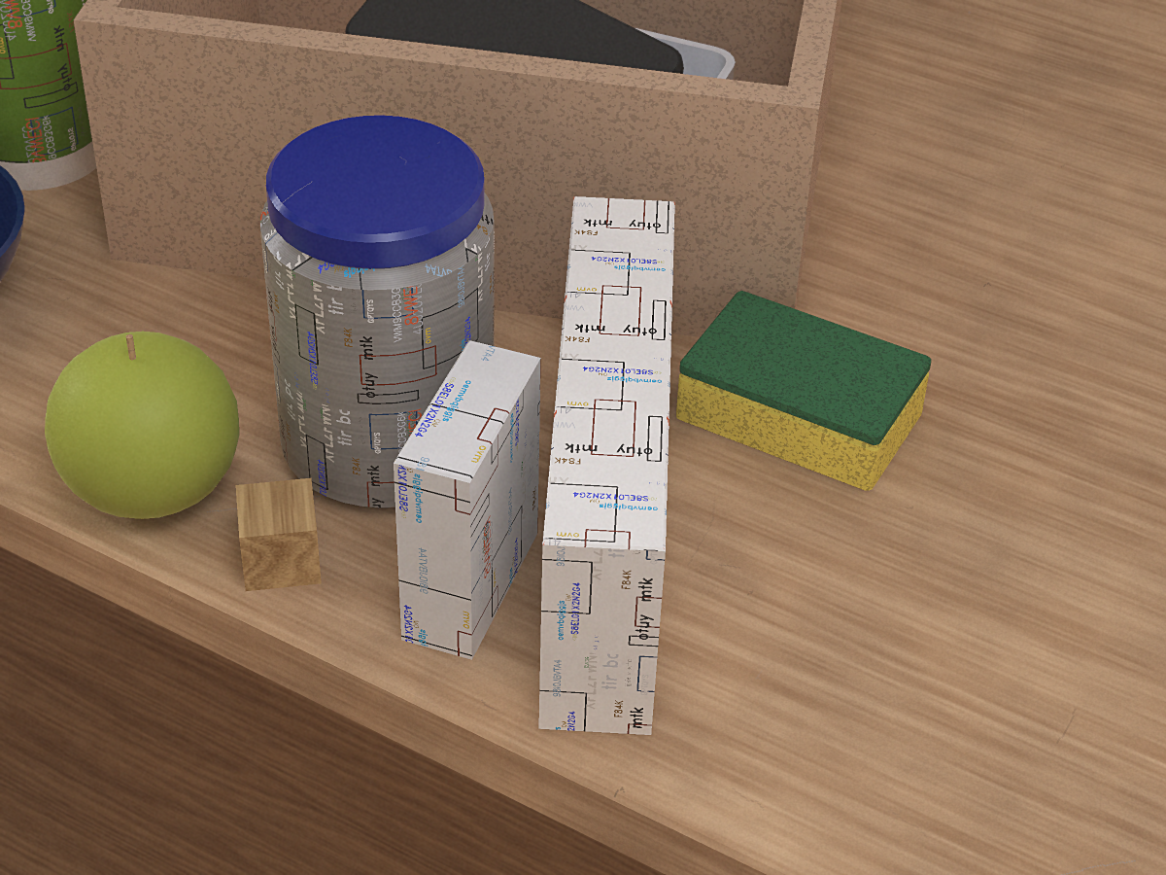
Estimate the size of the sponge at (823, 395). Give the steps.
True size ≈ 9.2 cm
Edge pixels: (693, 346), (910, 428)
Size in the image = √((910 - 693)² + (428 - 346)²) = 232 px
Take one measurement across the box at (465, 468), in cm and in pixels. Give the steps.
True size ≈ 11.3 cm
Edge pixels: (462, 656), (468, 340)
Size in the image = √((468 - 462)² + (656 - 340)²) = 316 px
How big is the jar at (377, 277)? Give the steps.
True size ≈ 14.7 cm
Edge pixels: (377, 116), (377, 507)
Size in the image = 507 - 116 = 391 px
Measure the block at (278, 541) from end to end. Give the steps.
True size ≈ 3.9 cm
Edge pixels: (272, 481), (283, 587)
Size in the image = √((283 - 272)² + (587 - 481)²) = 107 px
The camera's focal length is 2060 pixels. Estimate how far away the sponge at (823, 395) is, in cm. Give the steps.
Distance = focal length · true size / size in the image = 2060 · 9.2 / 232 = 81.7 cm
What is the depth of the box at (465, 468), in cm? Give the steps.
Distance = focal length · true size / size in the image = 2060 · 11.3 / 316 = 73.7 cm
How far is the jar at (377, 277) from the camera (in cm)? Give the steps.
Distance = focal length · true size / size in the image = 2060 · 14.7 / 391 = 77.4 cm
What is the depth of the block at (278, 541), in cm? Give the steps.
Distance = focal length · true size / size in the image = 2060 · 3.9 / 107 = 75.1 cm
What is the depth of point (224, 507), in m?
0.79
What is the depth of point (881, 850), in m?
0.68
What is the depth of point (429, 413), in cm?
70.4
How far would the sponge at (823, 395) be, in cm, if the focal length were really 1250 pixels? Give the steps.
Distance = focal length · true size / size in the image = 1250 · 9.2 / 232 = 49.6 cm
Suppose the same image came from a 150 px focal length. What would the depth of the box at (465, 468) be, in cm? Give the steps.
Distance = focal length · true size / size in the image = 150 · 11.3 / 316 = 5.4 cm
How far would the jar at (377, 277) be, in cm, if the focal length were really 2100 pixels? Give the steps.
Distance = focal length · true size / size in the image = 2100 · 14.7 / 391 = 79.0 cm
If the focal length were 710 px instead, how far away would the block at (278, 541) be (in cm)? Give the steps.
Distance = focal length · true size / size in the image = 710 · 3.9 / 107 = 25.9 cm
